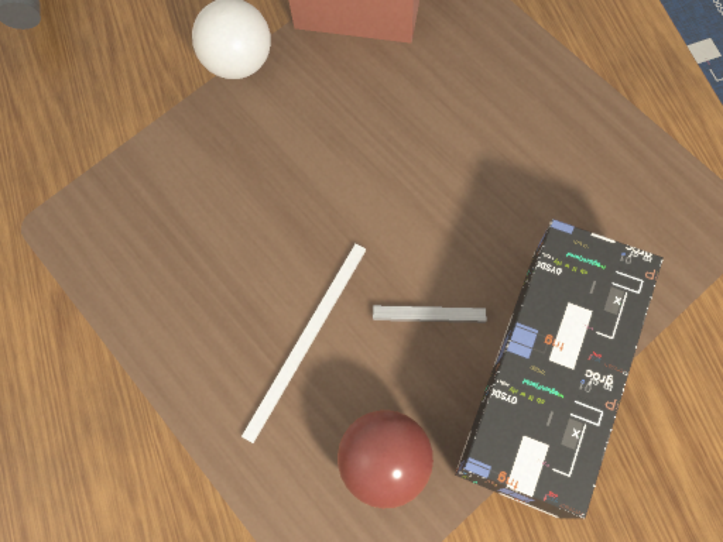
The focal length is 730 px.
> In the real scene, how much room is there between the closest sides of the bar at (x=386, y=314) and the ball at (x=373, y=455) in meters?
0.067
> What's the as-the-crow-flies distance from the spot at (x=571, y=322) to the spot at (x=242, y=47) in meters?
0.292
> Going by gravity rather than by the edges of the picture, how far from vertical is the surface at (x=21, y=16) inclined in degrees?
0
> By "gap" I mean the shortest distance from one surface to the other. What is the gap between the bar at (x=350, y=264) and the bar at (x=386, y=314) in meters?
0.025
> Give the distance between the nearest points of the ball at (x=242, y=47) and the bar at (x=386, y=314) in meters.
0.196
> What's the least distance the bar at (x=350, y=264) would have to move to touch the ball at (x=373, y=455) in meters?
0.055
